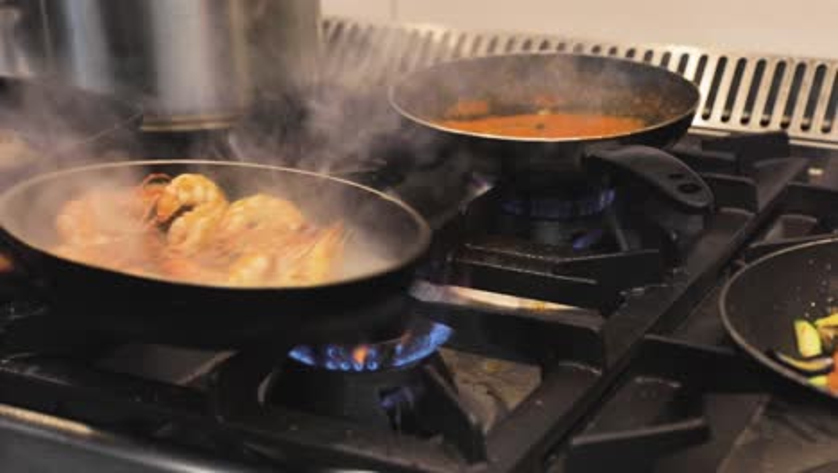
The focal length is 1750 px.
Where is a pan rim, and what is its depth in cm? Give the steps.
Location: (548, 138)
Opposite edges: (391, 99), (699, 99)
Span in the image = 699 − 391 = 308 px
Real span ≈ 26.8 cm
Distance = focal length × real span ÷ span in the image = 1750 × 26.8 ÷ 308 = 152.3 cm
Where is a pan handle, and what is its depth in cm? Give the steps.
Location: (654, 174)
Opposite edges: (591, 151), (713, 199)
Span in the image = √((713 − 591)² + (199 − 151)²) = 131 px
Real span ≈ 10.3 cm
Distance = focal length × real span ÷ span in the image = 1750 × 10.3 ÷ 131 = 137.6 cm
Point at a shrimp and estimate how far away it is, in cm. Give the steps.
Location: (289, 258)
Opposite edges: (230, 275), (342, 244)
Span in the image = √((342 − 230)² + (275 − 244)²) = 116 px
Real span ≈ 8.3 cm
Distance = focal length × real span ÷ span in the image = 1750 × 8.3 ÷ 116 = 125.2 cm
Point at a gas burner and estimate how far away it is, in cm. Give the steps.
Location: (376, 352)
Opposite edges: (292, 359), (450, 335)
Span in the image = √((450 − 292)² + (359 − 335)²) = 160 px
Real span ≈ 11.4 cm
Distance = focal length × real span ÷ span in the image = 1750 × 11.4 ÷ 160 = 124.7 cm
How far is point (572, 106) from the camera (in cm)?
163.7
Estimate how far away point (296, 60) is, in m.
1.694
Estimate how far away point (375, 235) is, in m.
1.284
